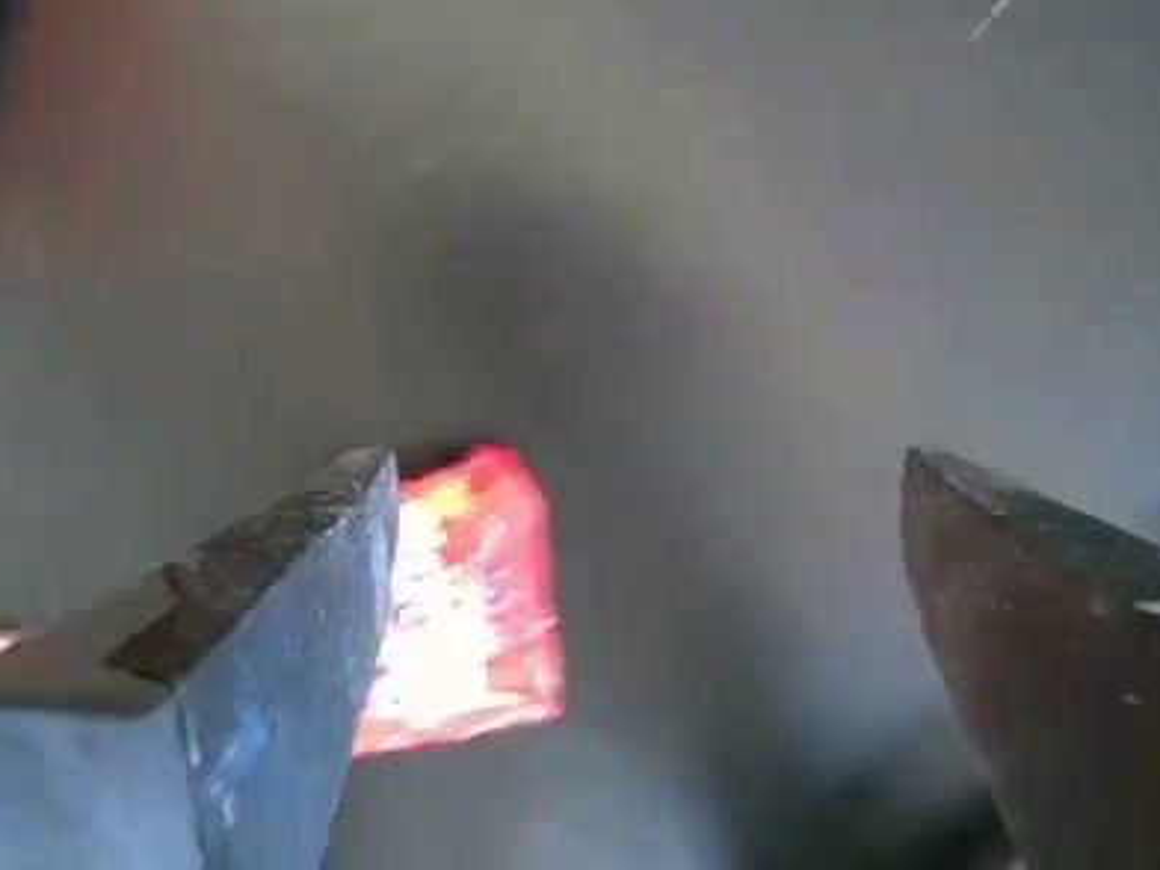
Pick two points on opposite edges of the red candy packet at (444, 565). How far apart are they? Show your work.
True size: about 7.4 cm
Edges: (435, 467), (462, 738)
Apparent size = sqrt((462 - 435)^2 + (738 - 467)^2) = 272 px
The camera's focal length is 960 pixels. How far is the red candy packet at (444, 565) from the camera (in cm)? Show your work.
Distance from the camera = focal length * true size / apparent size = 960 * 7.4 / 272 = 26.1 cm
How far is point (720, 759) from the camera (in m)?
0.259
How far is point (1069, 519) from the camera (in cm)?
8.2
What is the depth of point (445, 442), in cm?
24.8
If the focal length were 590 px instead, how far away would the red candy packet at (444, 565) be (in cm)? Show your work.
Distance from the camera = focal length * true size / apparent size = 590 * 7.4 / 272 = 16.1 cm
